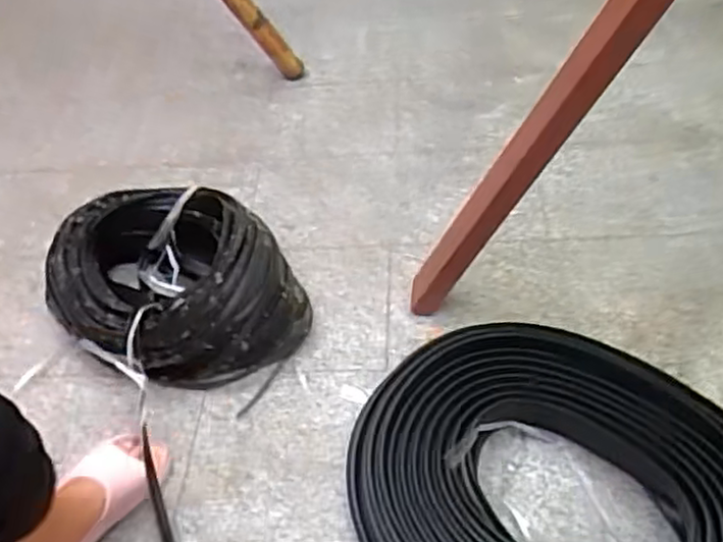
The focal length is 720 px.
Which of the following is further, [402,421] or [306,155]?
[306,155]

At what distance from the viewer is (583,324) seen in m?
1.213

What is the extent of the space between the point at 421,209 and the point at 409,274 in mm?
179

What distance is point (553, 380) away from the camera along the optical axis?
103.8 cm

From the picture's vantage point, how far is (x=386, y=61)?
1.832 meters

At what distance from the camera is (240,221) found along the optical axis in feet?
3.938

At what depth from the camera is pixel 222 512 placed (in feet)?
3.365

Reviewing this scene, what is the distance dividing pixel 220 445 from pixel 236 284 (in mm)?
250

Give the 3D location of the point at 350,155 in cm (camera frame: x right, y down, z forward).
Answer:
(-2.5, -25.4, 158.5)

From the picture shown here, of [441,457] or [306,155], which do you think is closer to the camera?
[441,457]

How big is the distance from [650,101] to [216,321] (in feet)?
3.676

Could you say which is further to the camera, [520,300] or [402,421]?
[520,300]

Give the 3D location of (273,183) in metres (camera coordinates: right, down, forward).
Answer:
(-0.184, -0.183, 1.512)

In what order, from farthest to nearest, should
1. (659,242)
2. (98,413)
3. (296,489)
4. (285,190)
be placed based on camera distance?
(285,190)
(659,242)
(98,413)
(296,489)

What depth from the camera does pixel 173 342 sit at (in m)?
1.109

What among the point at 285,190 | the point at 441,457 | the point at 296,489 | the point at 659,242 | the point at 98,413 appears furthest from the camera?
the point at 285,190

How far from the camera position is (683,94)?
1627mm

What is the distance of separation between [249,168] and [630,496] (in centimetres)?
98.5

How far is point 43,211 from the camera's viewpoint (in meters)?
1.535

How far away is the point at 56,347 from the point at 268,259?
41.7 cm

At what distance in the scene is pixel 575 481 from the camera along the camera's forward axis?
1012 mm

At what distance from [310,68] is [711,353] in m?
1.135

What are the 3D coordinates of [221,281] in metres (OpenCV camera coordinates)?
(-0.219, 0.017, 1.131)
